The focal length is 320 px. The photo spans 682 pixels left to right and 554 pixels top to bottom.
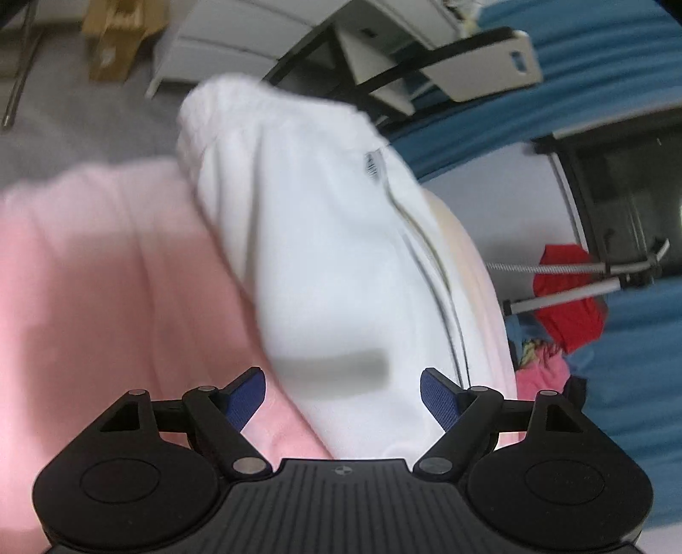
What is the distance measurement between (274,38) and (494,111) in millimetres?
1084

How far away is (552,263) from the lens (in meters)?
1.060

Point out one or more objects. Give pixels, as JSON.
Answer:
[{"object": "label", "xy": [371, 164]}, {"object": "pink cloth", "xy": [107, 276]}, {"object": "white garment", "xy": [333, 238]}]

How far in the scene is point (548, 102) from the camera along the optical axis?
1.053 meters

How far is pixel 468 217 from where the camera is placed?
1.568 metres

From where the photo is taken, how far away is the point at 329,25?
0.903 meters

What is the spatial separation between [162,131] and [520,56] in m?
1.157

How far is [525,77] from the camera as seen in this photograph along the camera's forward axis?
0.774 m

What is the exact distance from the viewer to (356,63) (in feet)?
3.018

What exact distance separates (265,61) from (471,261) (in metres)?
0.896

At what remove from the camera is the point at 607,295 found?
1.059 meters

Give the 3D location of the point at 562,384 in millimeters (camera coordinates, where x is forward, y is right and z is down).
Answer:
(1153, 988, 410)

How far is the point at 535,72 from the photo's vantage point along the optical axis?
2.414 ft

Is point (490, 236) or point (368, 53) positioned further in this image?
point (490, 236)

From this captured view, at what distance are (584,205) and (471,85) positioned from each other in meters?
0.878

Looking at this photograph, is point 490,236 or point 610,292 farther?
point 490,236

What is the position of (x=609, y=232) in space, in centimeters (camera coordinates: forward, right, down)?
(115.6, 132.4, -31.5)

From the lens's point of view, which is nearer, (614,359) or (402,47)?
(614,359)
